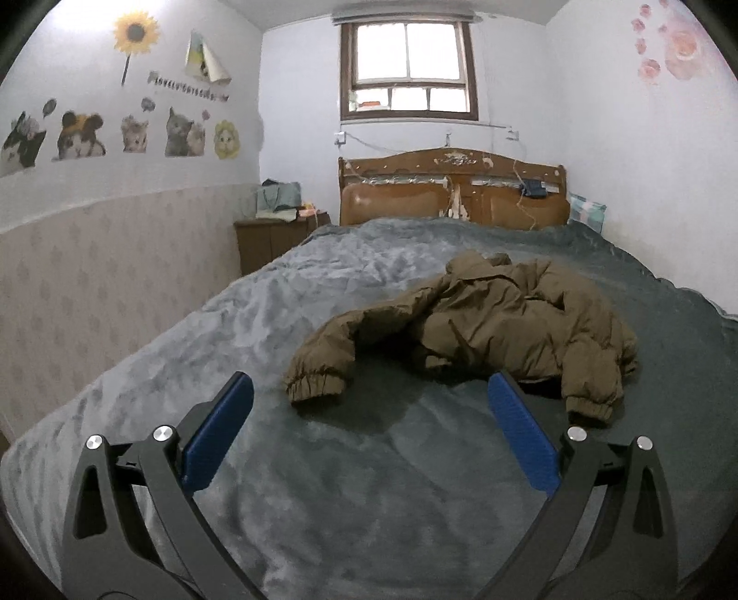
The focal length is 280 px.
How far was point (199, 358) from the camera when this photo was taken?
1.477 ft

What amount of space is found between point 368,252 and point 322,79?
173.3cm

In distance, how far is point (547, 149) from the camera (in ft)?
5.693

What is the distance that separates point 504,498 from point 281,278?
2.654ft

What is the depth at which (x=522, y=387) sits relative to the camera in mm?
371

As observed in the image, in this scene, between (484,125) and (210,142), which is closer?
(210,142)

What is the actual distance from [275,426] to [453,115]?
7.481 ft

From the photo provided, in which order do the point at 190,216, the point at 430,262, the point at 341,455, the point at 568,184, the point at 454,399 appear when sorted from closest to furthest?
1. the point at 341,455
2. the point at 454,399
3. the point at 430,262
4. the point at 190,216
5. the point at 568,184

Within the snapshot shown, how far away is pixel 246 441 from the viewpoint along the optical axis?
28.4cm

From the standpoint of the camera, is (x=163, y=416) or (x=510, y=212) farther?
(x=510, y=212)

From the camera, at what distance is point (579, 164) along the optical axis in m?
1.515

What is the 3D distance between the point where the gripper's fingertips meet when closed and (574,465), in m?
0.098

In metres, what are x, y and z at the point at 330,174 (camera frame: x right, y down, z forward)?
(-0.310, -0.946, 2.102)

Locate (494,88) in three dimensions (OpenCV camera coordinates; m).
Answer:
(0.983, -1.615, 1.651)

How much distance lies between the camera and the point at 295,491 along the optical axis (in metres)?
0.230

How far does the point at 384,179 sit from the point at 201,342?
6.109 ft

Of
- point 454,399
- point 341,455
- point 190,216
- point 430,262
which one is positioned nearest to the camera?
point 341,455

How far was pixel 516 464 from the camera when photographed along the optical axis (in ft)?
0.838

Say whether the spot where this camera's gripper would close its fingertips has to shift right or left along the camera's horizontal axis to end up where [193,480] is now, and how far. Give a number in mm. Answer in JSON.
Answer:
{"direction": "left", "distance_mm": 53}

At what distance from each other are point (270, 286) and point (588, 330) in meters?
0.755

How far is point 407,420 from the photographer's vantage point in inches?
13.58

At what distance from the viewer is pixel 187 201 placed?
1397mm

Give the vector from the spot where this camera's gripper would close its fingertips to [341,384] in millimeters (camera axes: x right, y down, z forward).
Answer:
(-31, 66, 177)

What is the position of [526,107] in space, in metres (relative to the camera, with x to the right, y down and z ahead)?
(1.246, -1.484, 1.648)

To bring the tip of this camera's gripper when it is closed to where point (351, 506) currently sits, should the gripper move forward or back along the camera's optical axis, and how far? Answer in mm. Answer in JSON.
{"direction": "forward", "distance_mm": 85}

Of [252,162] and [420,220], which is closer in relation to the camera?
[420,220]

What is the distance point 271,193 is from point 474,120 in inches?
66.37
